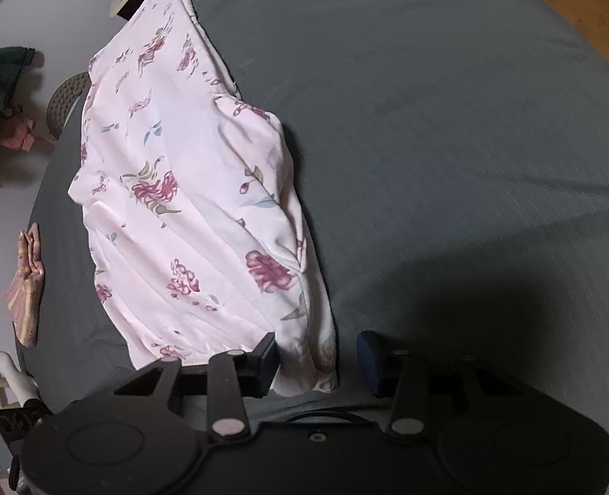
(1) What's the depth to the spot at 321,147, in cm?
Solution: 17.2
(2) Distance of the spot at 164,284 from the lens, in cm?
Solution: 19.2
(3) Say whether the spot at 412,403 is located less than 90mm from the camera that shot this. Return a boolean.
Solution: true
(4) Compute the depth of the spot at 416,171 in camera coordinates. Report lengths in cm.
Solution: 14.6
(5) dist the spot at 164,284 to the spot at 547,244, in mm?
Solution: 226
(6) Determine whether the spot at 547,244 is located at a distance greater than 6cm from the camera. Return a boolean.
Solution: true
